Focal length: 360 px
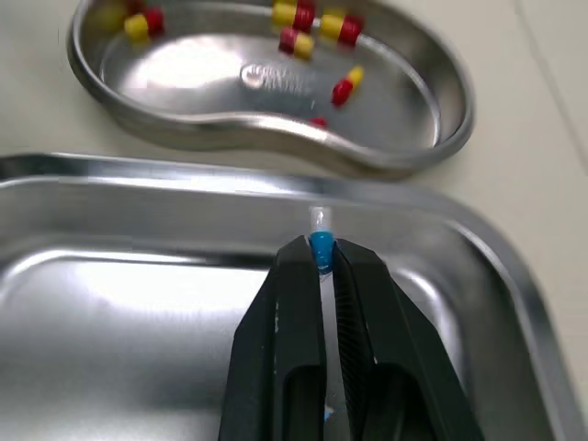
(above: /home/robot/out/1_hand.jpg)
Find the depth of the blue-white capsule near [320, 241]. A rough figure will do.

Approx. 4 inches.

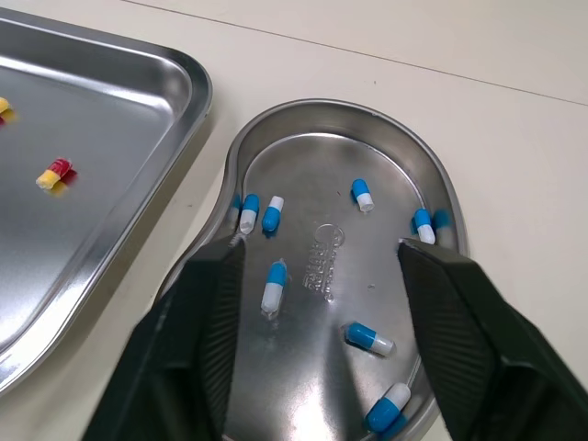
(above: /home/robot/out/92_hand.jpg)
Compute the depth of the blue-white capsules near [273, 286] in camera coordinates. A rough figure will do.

Approx. 6 inches.

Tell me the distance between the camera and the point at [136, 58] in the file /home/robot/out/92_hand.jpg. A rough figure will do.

Approx. 8 inches.

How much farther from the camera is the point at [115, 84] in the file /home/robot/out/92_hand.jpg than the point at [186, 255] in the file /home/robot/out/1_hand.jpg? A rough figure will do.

4 inches.

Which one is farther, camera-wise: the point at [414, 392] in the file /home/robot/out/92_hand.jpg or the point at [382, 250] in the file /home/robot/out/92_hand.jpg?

The point at [382, 250] in the file /home/robot/out/92_hand.jpg.

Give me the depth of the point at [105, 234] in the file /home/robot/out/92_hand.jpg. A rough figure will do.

Approx. 6 inches.

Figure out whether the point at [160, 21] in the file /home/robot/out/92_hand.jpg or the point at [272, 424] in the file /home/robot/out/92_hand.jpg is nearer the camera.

The point at [272, 424] in the file /home/robot/out/92_hand.jpg.

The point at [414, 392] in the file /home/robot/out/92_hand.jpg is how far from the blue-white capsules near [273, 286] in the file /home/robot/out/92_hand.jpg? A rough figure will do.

Approx. 3 inches.

